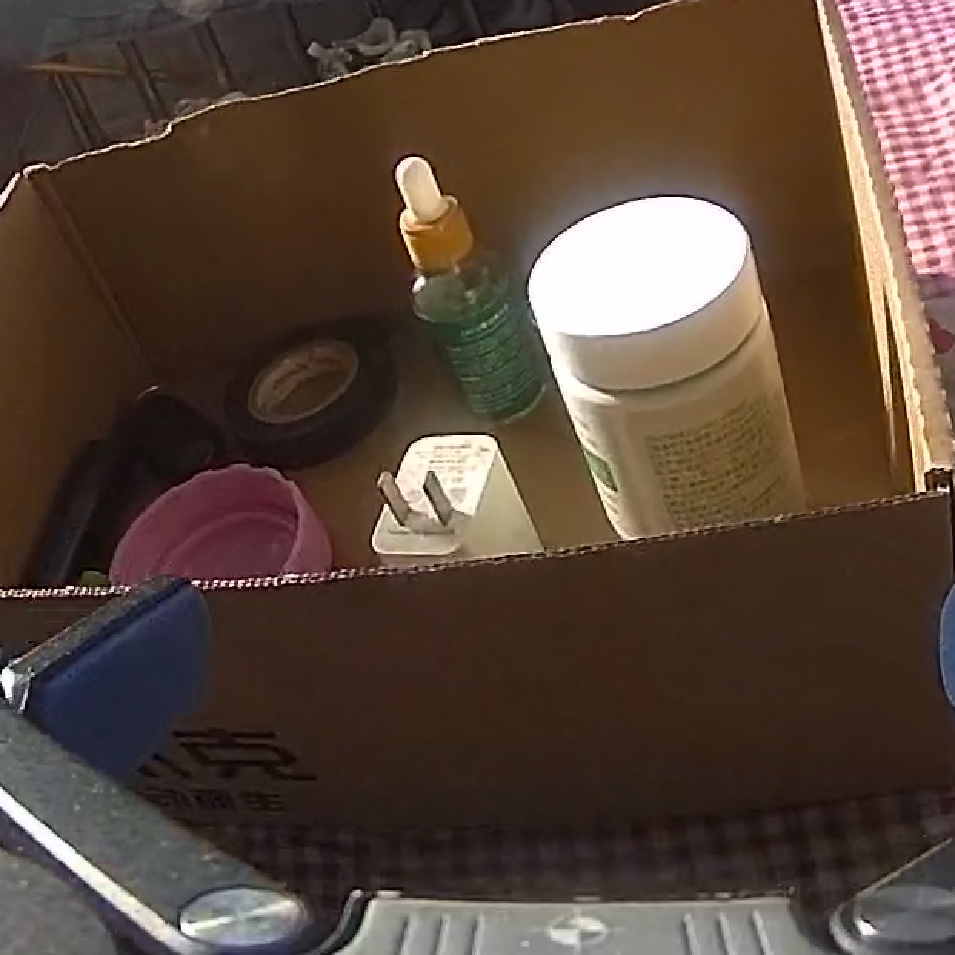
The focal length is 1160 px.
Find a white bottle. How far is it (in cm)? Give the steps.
Pixel: (651, 312)
Endpoints: (563, 394), (773, 341)
Size in pixels = sqrt((773 - 563)^2 + (394 - 341)^2) = 217 px
True size ≈ 4.7 cm
Distance = focal length * true size / size in pixels = 1160 * 4.7 / 217 = 25.1 cm
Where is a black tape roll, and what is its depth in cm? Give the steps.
Pixel: (319, 389)
Endpoints: (225, 424), (394, 367)
Size in pixels = sqrt((394 - 225)^2 + (424 - 367)^2) = 178 px
True size ≈ 6.4 cm
Distance = focal length * true size / size in pixels = 1160 * 6.4 / 178 = 41.7 cm
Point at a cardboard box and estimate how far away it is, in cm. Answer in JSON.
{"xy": [745, 668], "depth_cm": 20.3}
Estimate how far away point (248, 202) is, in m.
0.393
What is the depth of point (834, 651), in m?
0.199
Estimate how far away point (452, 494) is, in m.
0.289
